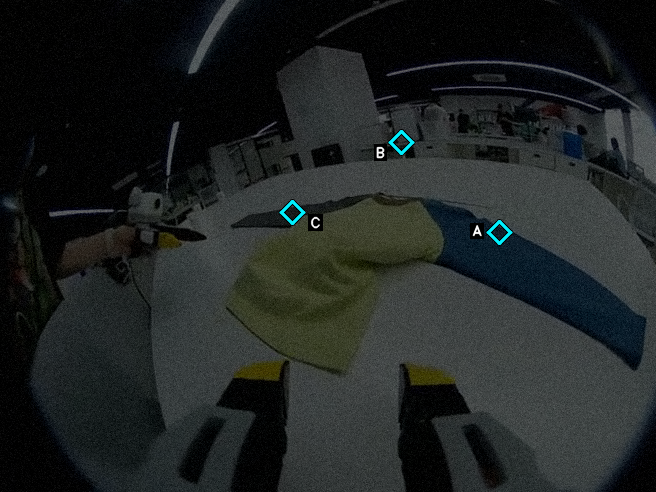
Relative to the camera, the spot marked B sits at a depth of 2.10 m.
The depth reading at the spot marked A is 0.26 m.
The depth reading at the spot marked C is 0.57 m.
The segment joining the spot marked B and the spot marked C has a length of 2.11 m.
